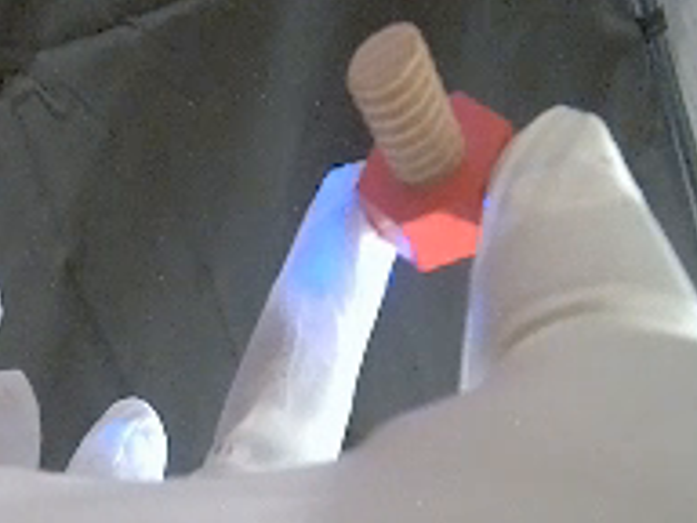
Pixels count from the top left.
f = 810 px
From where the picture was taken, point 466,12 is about 0.89 m away.
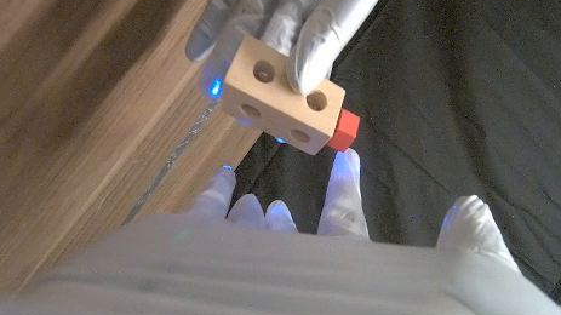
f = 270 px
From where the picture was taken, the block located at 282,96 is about 0.16 m away.
